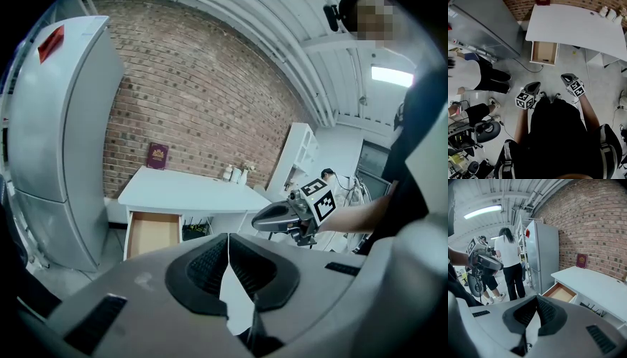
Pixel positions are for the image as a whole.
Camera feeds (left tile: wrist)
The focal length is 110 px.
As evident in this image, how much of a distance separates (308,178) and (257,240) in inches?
103.08

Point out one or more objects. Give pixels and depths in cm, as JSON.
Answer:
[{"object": "dark red book", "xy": [158, 155], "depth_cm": 85.3}, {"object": "brick wall", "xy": [203, 91], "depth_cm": 84.7}]

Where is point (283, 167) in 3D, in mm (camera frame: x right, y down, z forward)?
(924, -176, 1559)

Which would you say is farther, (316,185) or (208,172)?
(208,172)

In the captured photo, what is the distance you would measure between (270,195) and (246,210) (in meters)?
1.06

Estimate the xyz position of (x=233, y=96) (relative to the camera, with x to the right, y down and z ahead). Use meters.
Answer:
(0.103, -0.872, 0.994)

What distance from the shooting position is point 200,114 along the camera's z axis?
928 millimetres

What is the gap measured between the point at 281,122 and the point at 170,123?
1.52m

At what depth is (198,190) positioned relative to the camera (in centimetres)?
80.2

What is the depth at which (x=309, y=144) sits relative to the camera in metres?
1.52

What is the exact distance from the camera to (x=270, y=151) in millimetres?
1543

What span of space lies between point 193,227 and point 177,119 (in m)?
1.23

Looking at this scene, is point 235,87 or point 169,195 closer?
point 169,195

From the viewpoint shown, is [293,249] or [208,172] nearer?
[293,249]

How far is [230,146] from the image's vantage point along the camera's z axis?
1204 millimetres

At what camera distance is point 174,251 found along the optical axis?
0.199ft

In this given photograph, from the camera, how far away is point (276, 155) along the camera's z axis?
1.66 metres

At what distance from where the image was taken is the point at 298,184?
76.23 inches
